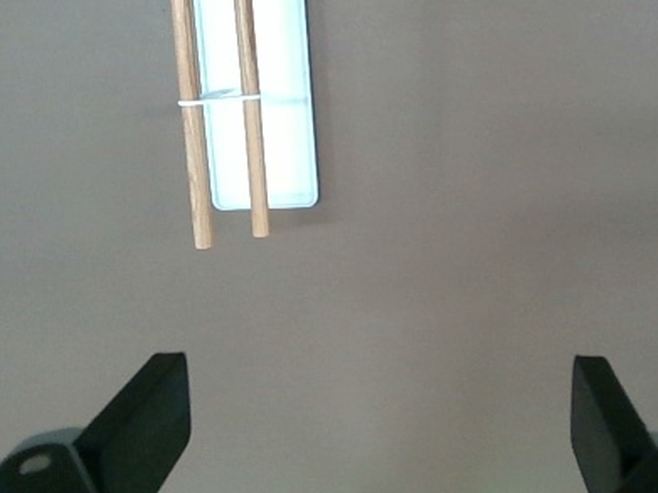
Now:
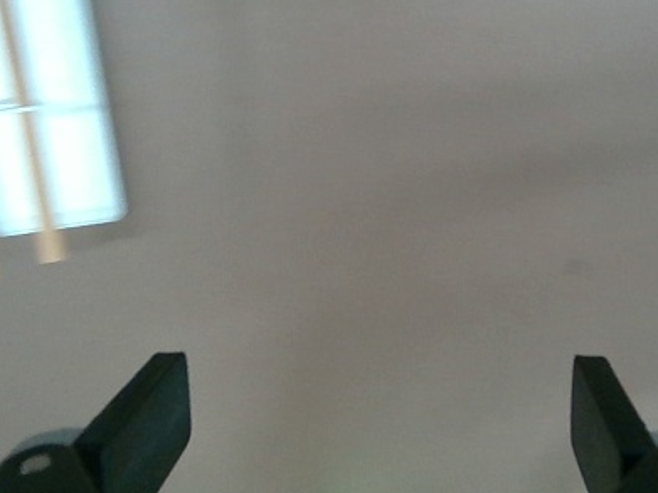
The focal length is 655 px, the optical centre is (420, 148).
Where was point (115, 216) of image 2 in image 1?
[311, 202]
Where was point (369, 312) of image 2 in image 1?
[541, 324]
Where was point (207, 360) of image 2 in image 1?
[378, 352]
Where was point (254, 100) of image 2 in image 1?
[448, 104]
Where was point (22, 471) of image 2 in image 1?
on the gripper
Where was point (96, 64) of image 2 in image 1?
[310, 62]
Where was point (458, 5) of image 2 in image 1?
out of view
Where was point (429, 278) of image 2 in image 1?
[606, 299]
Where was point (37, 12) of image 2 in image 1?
[266, 12]
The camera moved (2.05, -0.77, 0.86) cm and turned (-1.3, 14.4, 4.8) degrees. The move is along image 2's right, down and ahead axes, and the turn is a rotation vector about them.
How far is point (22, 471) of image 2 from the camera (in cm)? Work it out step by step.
Match in image 1: it moves with the camera, so can't triangulate
Depth by eye: about 10.3 cm
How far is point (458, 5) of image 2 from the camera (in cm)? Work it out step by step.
Match in image 1: out of view, so can't triangulate
Depth by eye: about 64.2 cm
